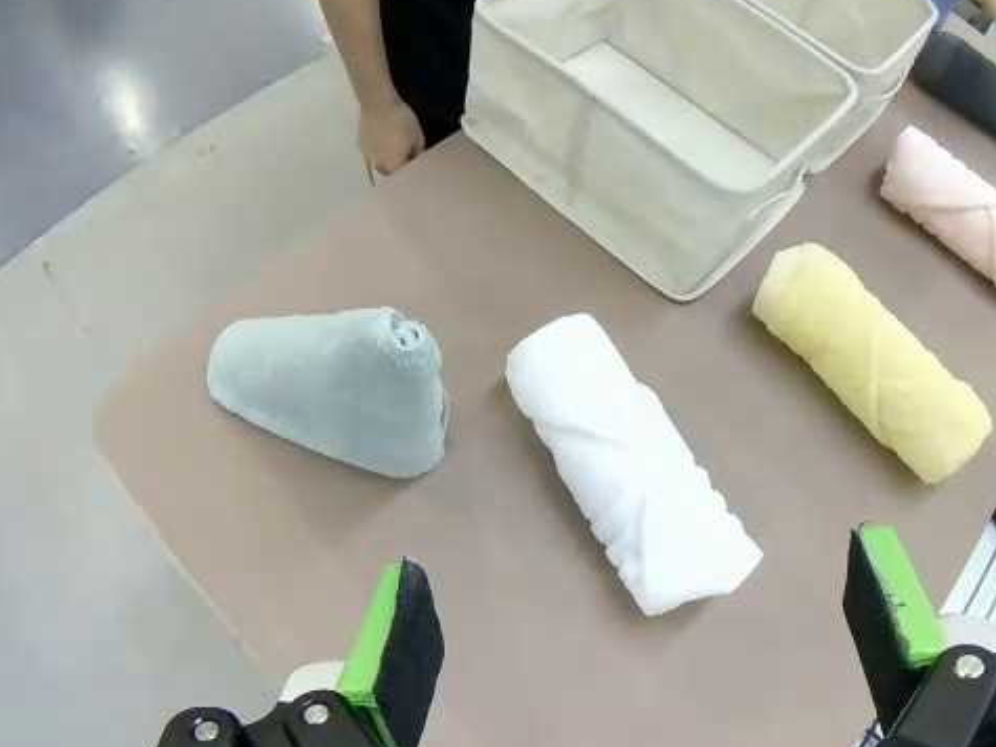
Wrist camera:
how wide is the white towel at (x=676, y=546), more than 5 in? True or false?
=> False.
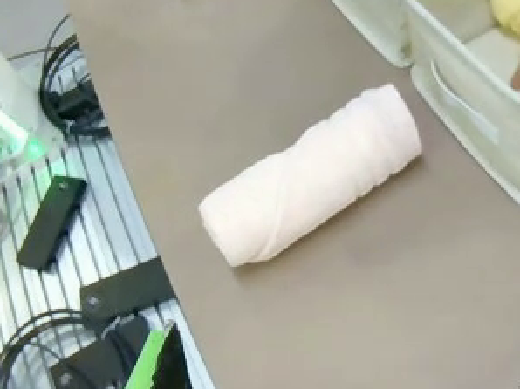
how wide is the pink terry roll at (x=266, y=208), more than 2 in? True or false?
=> True.
